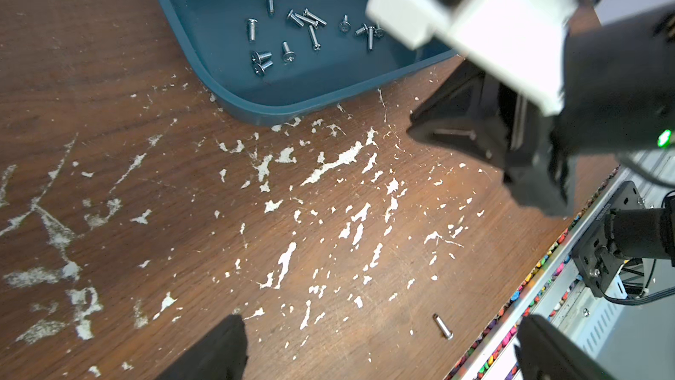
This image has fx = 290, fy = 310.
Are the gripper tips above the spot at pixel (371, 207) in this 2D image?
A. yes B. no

B

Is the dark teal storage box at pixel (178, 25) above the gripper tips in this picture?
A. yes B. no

A

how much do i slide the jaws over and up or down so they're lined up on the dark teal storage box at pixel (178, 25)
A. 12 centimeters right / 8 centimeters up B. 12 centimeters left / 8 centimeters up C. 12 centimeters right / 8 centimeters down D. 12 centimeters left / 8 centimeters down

B

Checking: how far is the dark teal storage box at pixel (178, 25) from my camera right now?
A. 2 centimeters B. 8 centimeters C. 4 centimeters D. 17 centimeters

D

